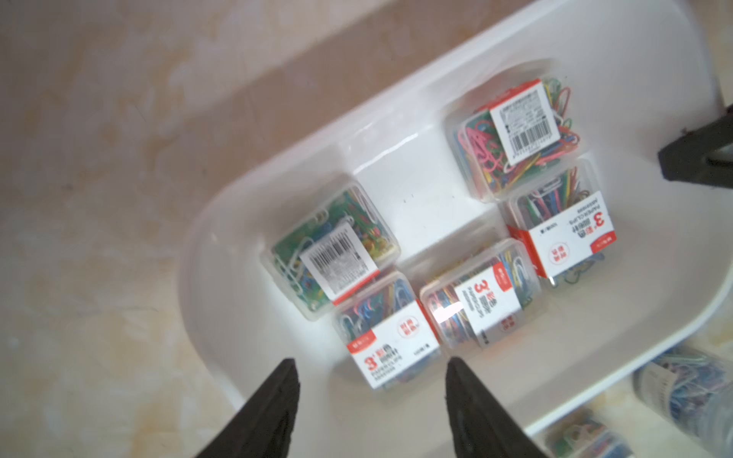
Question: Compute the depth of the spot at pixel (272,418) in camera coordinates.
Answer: ~0.073m

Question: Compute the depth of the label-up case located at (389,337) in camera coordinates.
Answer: ~0.153m

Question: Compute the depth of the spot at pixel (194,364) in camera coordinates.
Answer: ~0.171m

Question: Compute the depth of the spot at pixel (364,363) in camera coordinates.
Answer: ~0.153m

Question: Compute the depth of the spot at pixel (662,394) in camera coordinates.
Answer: ~0.189m

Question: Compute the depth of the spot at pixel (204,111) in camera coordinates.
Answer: ~0.150m

